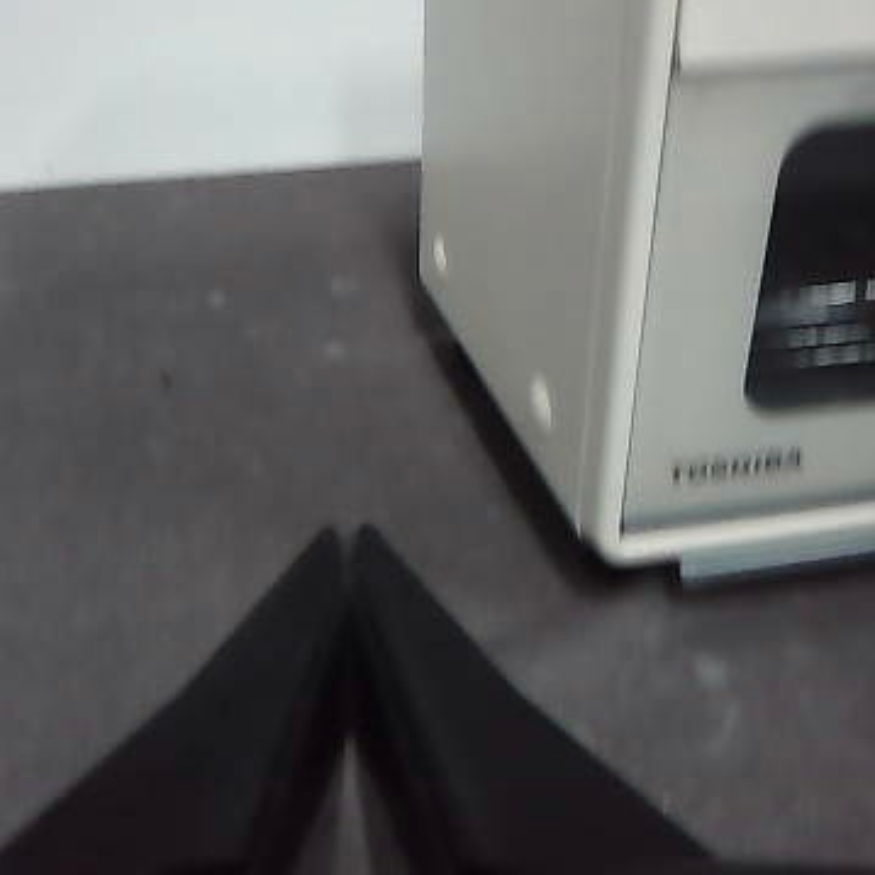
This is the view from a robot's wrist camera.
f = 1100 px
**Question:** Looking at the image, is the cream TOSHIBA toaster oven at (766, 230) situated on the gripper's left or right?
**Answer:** Right

